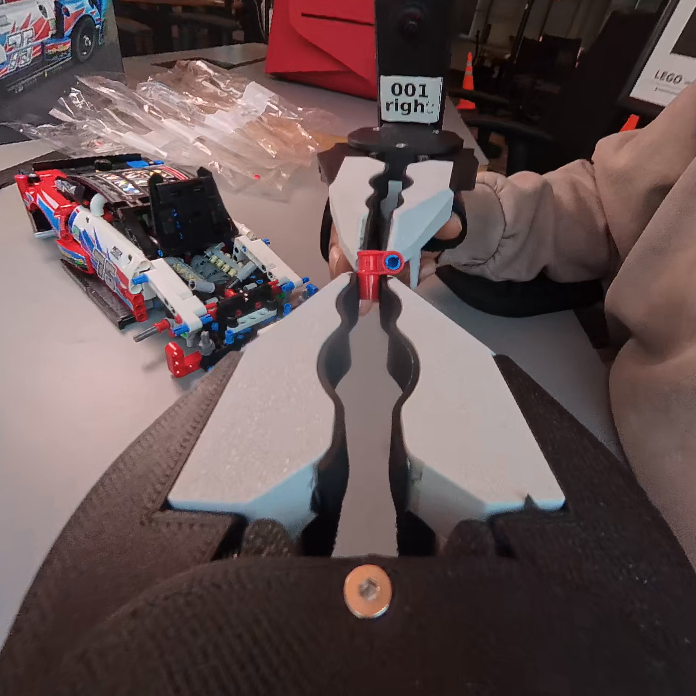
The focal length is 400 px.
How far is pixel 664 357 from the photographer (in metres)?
0.260

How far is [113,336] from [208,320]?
73 millimetres

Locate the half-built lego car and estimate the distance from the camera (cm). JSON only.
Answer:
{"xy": [151, 252], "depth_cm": 27.6}

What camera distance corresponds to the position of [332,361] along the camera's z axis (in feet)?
0.329

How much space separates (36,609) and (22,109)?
644 mm

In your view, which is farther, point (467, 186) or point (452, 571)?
point (467, 186)

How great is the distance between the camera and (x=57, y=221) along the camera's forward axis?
30.4cm

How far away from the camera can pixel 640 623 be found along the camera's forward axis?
0.170ft

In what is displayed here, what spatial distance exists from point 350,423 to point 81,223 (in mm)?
246

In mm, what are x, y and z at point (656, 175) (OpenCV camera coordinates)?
(247, -139, 296)

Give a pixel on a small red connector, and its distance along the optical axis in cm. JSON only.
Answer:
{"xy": [371, 270], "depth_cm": 13.9}

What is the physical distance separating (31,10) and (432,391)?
657 mm

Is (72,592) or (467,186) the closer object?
(72,592)

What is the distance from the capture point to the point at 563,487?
0.219ft

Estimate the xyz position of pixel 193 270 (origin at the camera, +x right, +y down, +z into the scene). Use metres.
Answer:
(-0.109, -0.057, 0.288)

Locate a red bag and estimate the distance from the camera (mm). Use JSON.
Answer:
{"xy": [332, 14], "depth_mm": 793}

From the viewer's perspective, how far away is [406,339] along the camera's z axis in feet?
0.330

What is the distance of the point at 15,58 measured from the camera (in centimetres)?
45.7

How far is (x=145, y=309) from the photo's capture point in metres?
0.290
